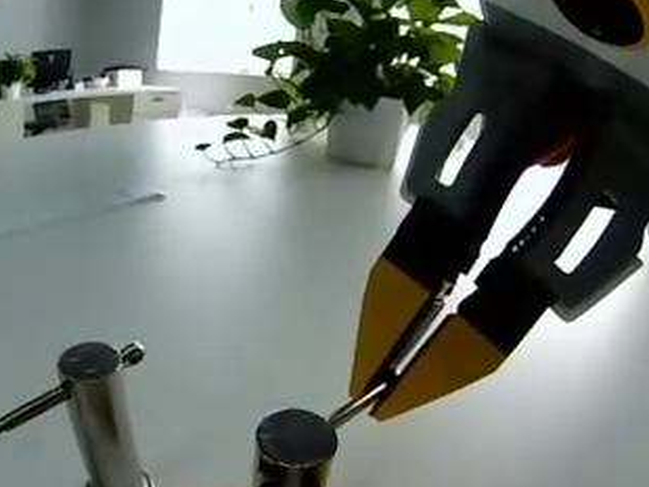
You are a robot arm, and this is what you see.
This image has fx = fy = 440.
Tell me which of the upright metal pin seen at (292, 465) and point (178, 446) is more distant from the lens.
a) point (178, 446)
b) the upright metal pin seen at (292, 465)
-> a
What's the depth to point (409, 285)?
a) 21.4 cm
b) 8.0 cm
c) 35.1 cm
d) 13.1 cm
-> d
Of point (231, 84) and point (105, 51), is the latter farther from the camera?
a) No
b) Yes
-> b
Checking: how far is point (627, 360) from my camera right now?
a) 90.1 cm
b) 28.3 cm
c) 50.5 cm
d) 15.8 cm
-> b
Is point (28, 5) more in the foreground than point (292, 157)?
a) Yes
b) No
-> b
